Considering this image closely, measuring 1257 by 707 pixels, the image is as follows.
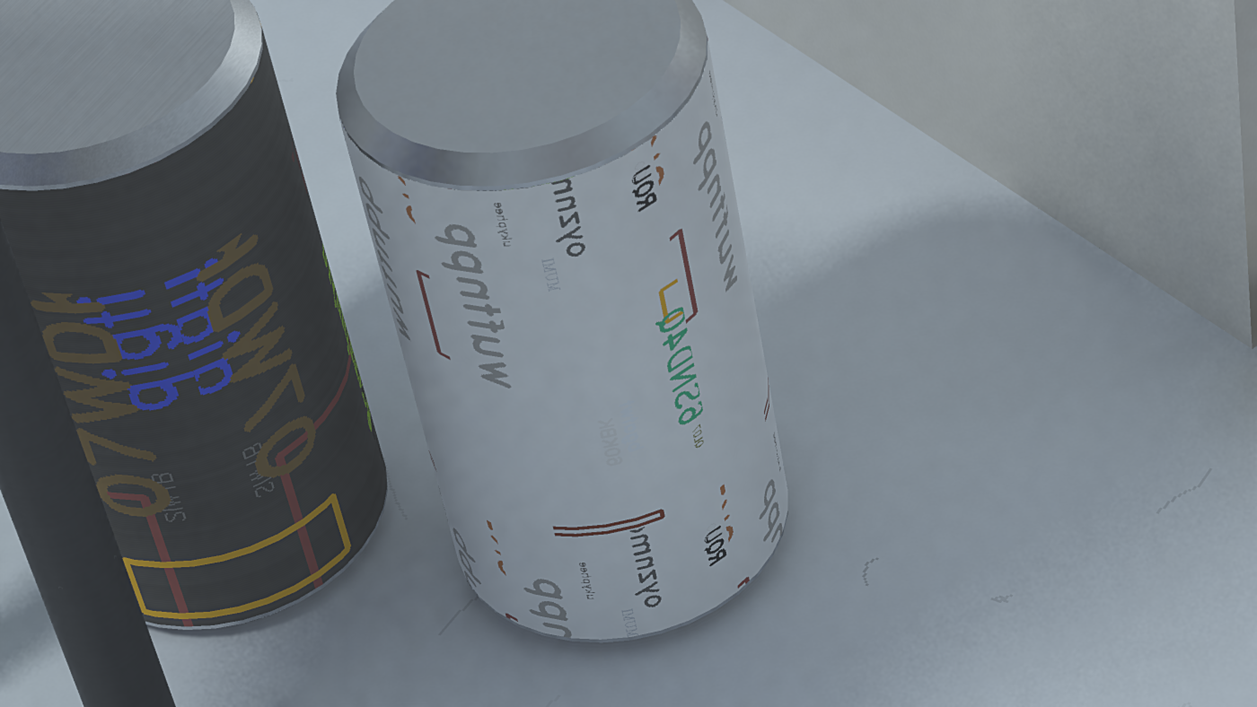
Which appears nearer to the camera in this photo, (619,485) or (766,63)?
(619,485)

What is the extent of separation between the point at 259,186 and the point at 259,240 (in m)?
0.010

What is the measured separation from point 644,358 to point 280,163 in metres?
0.077

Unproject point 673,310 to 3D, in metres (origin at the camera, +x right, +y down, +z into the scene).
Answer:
(0.008, -0.008, 0.631)

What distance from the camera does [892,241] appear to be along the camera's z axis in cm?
75.6

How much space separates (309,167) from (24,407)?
0.725 ft

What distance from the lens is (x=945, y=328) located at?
0.734m

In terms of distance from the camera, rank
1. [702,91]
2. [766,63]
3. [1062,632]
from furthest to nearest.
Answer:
[766,63] → [1062,632] → [702,91]

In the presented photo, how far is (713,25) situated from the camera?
0.821 metres

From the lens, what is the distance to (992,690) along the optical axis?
660mm

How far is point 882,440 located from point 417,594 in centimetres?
9.7

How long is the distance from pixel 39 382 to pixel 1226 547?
0.229 meters

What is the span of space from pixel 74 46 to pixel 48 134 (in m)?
0.025

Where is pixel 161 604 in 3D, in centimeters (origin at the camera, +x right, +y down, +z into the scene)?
(-9.1, 4.9, 69.4)

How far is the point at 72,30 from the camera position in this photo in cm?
64.8

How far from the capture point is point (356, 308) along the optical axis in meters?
0.768

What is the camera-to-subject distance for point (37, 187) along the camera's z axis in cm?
62.2

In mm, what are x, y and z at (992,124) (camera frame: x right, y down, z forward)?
(77, -48, 754)

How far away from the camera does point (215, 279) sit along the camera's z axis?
25.37 inches

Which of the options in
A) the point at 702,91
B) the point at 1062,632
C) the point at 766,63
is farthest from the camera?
the point at 766,63

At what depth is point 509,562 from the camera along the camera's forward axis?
0.671 m

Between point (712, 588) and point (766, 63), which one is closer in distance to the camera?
point (712, 588)

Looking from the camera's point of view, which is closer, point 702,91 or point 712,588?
point 702,91
